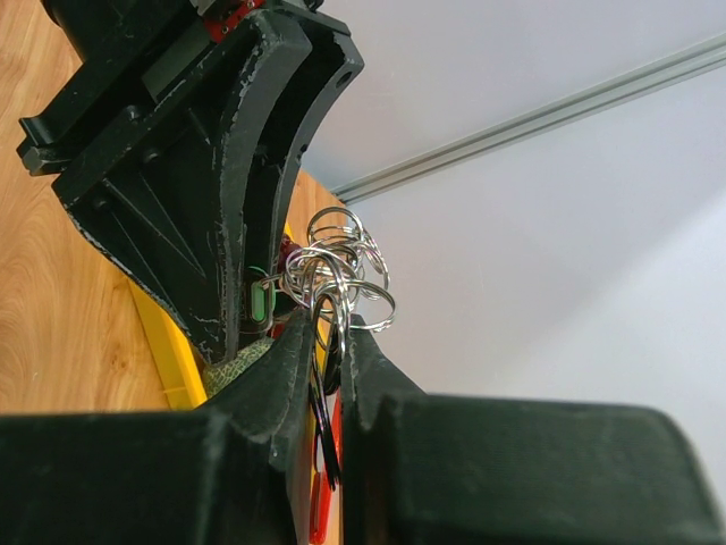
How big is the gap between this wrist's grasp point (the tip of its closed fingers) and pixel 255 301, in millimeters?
45

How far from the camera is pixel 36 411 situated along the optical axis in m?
0.381

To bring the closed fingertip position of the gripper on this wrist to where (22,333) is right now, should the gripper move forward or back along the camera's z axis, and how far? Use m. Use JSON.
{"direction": "forward", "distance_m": 0.238}

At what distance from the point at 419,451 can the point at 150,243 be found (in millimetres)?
159

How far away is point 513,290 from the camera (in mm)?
769

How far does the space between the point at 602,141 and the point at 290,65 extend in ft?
2.542

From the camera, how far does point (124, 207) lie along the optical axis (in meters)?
0.164

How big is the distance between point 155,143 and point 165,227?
0.029 metres

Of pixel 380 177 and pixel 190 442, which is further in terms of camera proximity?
pixel 380 177

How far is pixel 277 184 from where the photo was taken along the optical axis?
17.6 centimetres

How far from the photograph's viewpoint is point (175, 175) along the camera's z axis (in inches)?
5.99

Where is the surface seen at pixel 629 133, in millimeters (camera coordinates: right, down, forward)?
(402, -211, 767)

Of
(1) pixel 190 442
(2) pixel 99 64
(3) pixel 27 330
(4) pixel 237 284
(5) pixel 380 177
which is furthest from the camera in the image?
(5) pixel 380 177

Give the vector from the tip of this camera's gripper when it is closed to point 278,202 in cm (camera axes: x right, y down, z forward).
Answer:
(-1.4, -4.3, 3.1)

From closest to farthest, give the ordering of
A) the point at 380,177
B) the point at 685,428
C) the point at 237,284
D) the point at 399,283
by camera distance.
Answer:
the point at 237,284 < the point at 685,428 < the point at 399,283 < the point at 380,177

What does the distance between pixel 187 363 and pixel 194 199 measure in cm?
34.1

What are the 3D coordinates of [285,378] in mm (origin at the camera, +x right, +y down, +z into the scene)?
(-15, 20, 92)

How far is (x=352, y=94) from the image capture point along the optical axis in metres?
0.776

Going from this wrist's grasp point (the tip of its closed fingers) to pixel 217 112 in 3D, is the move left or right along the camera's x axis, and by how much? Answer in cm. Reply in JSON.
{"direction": "left", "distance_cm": 2.5}

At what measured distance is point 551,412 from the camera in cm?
3.5

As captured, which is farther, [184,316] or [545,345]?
[545,345]

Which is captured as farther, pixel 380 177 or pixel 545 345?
pixel 380 177

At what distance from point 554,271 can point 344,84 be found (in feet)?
2.124

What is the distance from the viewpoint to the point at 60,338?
1.355 ft

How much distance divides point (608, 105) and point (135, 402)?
2.632 feet

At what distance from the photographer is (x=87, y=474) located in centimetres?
3.0

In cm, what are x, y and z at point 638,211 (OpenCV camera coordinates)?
(38.9, -8.7, 72.0)
